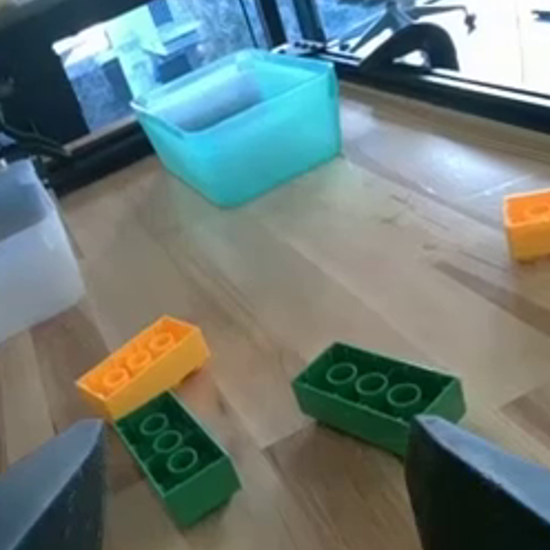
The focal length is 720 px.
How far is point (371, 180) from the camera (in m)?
0.505
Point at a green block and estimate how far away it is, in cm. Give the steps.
Location: (364, 391)
Edge pixels: (366, 439), (389, 360)
Apparent size = sqrt((389 - 366)^2 + (439 - 360)^2) = 82 px
Actual size: about 3.5 cm
Depth = focal length * actual size / apparent size = 720 * 3.5 / 82 = 30.7 cm
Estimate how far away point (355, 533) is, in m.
0.266
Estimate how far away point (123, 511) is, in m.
0.318
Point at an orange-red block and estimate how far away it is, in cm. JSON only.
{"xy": [542, 211], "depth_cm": 35.7}
